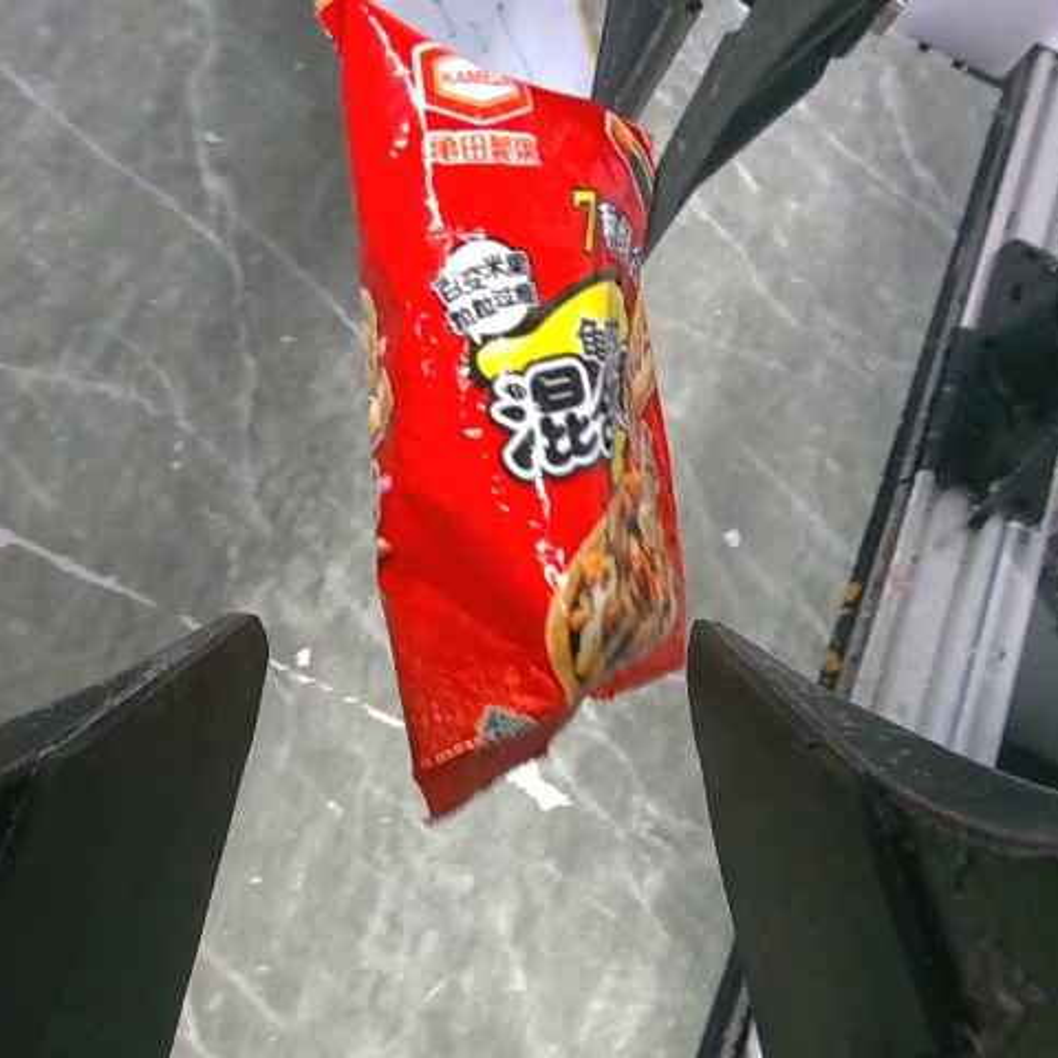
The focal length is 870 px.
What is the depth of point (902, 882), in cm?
8.3
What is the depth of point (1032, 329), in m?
0.506
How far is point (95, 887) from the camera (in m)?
0.102
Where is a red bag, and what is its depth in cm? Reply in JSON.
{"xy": [532, 578], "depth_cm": 14.2}
